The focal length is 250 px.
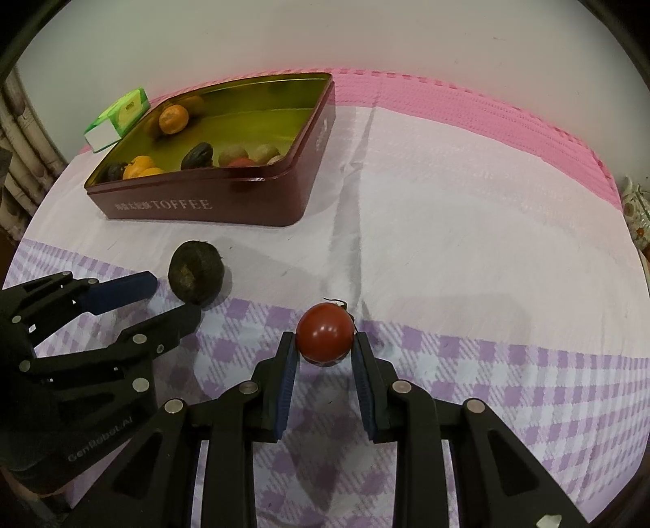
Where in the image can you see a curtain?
(16, 162)

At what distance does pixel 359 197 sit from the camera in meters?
0.175

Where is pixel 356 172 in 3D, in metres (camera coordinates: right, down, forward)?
(0.027, -0.084, 0.188)

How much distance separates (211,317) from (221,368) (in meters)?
0.033

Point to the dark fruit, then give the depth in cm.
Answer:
(196, 272), 12.5 cm

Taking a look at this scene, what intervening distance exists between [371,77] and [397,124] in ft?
0.533

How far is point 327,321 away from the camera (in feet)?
0.367

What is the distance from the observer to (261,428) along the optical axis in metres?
0.064

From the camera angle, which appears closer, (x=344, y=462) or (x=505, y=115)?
(x=344, y=462)

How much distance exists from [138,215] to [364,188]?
0.663ft

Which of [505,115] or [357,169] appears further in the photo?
[505,115]

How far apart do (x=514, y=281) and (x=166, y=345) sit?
21.8 centimetres

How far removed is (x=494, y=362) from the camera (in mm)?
117

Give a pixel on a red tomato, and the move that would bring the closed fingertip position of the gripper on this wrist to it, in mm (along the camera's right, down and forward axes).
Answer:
[323,332], offset (-1, -11, -19)

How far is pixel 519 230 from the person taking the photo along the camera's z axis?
6.22 inches

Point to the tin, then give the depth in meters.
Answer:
(202, 205), 0.158 meters

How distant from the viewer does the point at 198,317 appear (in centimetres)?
13.3

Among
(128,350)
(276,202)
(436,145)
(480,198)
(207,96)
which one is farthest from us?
(207,96)

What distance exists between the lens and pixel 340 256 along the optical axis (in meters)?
0.155

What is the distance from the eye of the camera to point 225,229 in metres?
0.171

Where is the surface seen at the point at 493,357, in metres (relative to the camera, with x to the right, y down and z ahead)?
(0.103, 0.049, 0.119)
